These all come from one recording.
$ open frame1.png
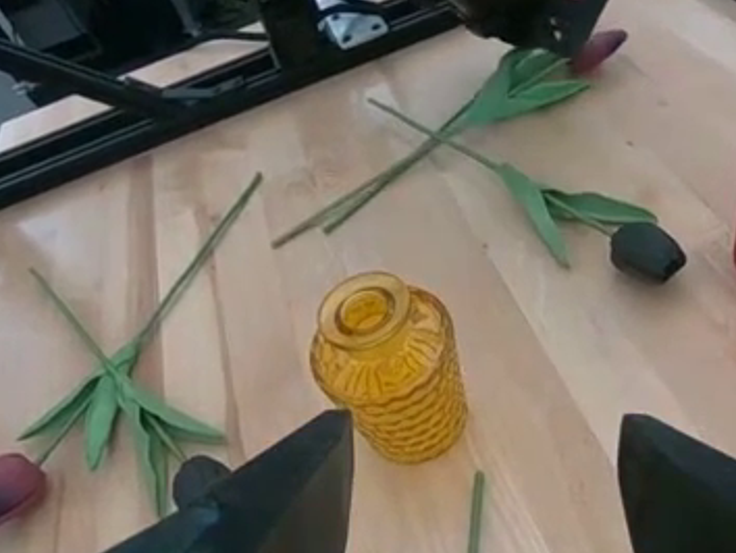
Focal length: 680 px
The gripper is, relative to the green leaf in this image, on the left.
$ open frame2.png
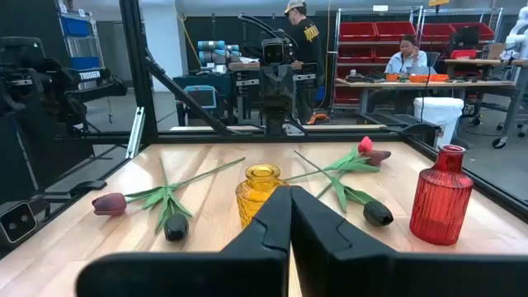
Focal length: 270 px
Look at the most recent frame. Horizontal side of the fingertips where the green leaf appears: left
